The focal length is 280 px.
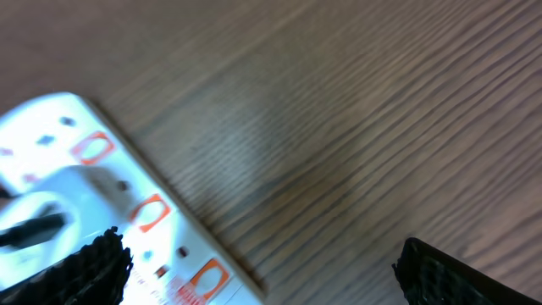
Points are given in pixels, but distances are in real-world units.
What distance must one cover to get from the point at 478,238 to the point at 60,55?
0.328 metres

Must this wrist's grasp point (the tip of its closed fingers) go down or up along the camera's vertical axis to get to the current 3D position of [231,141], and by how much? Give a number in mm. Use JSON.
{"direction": "up", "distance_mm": 41}

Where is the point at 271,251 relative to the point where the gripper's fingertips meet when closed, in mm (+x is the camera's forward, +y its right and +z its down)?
(95, 2, 34)

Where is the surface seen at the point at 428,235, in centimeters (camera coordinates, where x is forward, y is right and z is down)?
(19.2, 11.2, 5.9)

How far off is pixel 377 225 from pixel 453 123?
9.3cm

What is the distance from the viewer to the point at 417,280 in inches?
3.38

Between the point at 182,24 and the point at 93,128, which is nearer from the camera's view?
the point at 93,128

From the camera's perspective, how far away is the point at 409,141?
0.197 metres

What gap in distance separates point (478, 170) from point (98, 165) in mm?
258

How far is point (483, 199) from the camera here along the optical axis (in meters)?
0.194

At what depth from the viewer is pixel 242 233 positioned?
0.190m

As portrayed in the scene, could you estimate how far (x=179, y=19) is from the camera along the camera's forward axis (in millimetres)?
202

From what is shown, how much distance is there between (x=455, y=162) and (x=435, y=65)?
7.2 centimetres

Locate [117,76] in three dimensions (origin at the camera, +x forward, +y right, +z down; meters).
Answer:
(0.199, -0.110, -0.054)

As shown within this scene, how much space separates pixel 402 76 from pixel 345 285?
0.154 m

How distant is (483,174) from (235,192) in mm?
177

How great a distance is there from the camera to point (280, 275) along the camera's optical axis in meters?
0.188

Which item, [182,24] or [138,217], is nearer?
[138,217]

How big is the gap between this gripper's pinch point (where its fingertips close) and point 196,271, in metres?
0.091

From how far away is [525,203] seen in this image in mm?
194

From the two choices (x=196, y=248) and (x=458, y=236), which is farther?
(x=458, y=236)

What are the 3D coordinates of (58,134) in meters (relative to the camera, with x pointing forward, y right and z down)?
(0.168, -0.129, -0.010)

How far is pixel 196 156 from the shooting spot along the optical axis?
0.194 meters

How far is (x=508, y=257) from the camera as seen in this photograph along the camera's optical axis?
19.1 cm

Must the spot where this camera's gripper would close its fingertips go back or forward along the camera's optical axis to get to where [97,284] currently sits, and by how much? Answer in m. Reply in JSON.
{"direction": "back", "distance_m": 0.018}
